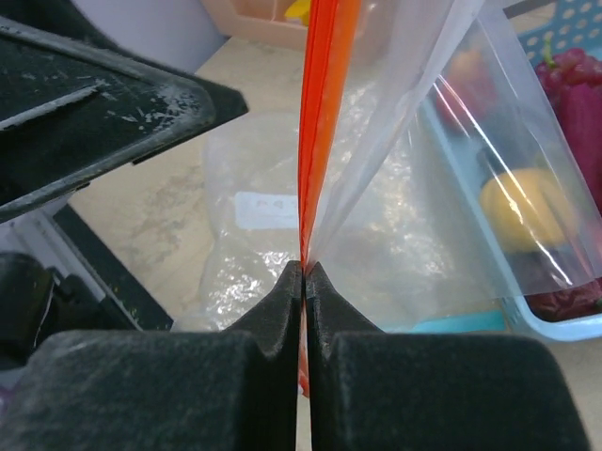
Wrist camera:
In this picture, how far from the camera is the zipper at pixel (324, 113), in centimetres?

Approx. 11 centimetres

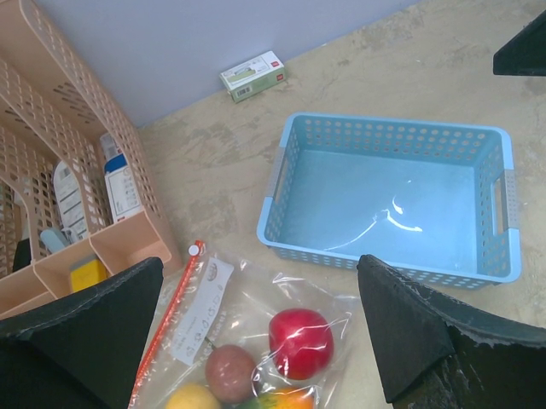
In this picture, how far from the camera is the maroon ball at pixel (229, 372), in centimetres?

Approx. 38 centimetres

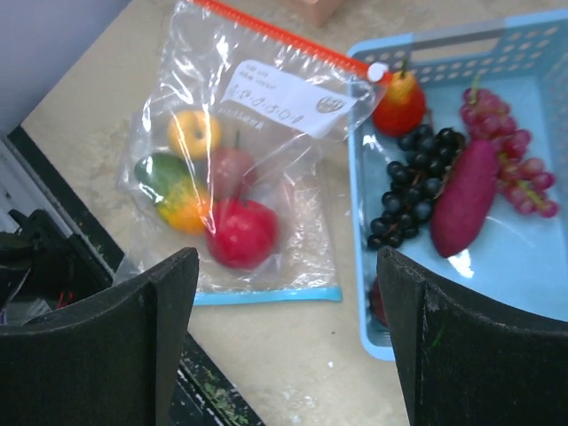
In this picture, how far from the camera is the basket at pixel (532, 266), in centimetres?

Approx. 34 centimetres

